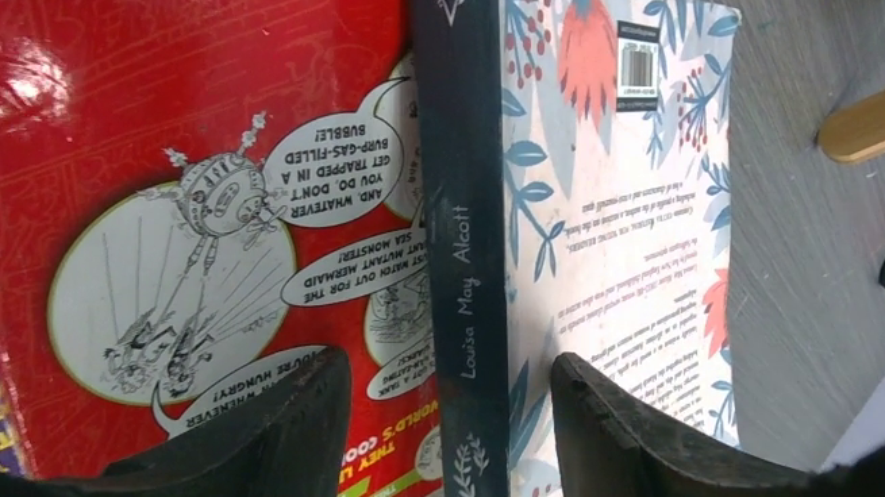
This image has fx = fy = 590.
If the arm is centered on the pale floral book located at x=573, y=62 and needs to be centered on the red book located at x=164, y=107, does it move left or right in the camera view? -> left
If someone looked at this image through the back of the sheet, on which side of the pale floral book located at x=573, y=62 would they see the red book located at x=164, y=107, left or right? -> right
